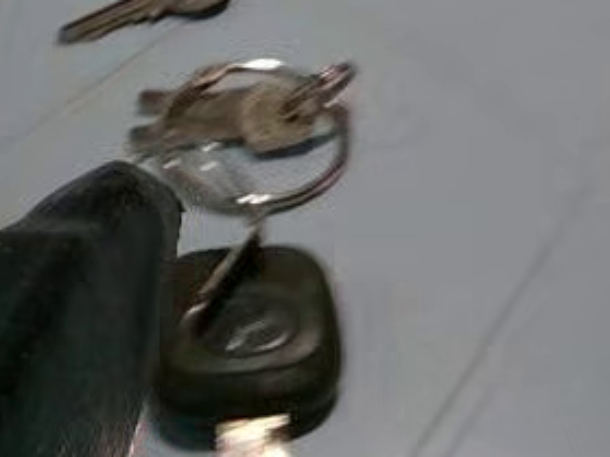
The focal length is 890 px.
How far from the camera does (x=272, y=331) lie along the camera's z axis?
152 mm

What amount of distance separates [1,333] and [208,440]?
88 millimetres

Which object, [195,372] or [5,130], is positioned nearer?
[195,372]

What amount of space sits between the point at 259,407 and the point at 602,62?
128mm

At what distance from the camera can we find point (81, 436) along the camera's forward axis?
77mm

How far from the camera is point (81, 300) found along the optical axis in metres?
0.077

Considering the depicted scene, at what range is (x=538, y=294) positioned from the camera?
0.169m

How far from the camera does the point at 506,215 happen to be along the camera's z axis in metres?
0.182

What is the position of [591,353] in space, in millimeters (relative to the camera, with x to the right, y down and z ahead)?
(53, 23, 160)

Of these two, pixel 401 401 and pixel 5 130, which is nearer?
pixel 401 401

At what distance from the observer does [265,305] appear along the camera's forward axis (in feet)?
0.511

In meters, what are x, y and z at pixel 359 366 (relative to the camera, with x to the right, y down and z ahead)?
(0.010, 0.025, 0.159)

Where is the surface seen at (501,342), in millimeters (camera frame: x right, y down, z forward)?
(37, 21, 162)

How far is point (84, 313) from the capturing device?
0.077m

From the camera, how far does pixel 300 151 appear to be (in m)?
0.194

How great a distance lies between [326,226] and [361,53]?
0.186ft

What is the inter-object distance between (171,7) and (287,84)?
0.135ft

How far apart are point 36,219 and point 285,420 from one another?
0.074m

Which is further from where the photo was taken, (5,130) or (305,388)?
(5,130)

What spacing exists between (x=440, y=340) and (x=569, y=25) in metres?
0.106

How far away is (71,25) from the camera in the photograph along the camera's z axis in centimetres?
22.4
